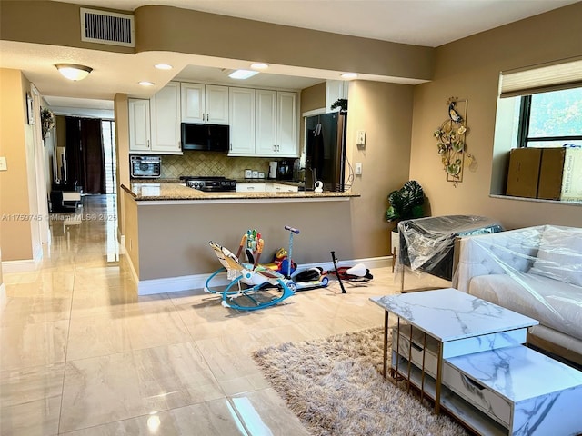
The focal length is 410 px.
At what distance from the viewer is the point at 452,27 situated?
3660 millimetres

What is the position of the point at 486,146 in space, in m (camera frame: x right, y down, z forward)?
(1.80, -0.66, 3.77)

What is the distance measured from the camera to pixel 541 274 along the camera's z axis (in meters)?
2.84

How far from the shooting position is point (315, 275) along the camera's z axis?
4.05 m

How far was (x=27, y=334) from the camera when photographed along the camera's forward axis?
2.84 metres

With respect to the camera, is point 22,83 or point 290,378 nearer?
point 290,378

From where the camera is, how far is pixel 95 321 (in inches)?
121

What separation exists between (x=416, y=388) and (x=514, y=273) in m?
1.23

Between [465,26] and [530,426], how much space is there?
328 cm

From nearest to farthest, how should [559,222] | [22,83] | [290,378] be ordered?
1. [290,378]
2. [559,222]
3. [22,83]

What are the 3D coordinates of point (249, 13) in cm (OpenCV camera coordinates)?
(-33, -164, 328)

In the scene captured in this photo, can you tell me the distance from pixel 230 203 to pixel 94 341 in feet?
5.49

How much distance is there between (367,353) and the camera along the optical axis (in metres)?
2.58

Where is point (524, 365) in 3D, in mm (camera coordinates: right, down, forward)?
(1059, 671, 1856)

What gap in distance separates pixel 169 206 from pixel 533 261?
296 cm

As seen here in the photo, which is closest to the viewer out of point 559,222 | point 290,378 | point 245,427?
point 245,427

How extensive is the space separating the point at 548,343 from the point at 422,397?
0.96 metres

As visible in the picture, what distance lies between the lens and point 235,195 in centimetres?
388

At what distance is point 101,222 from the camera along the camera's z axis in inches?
300

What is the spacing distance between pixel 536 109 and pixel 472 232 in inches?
52.2

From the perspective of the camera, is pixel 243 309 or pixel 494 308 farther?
pixel 243 309

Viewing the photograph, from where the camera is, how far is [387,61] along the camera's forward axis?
411cm

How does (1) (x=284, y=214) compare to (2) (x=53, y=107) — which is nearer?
(1) (x=284, y=214)
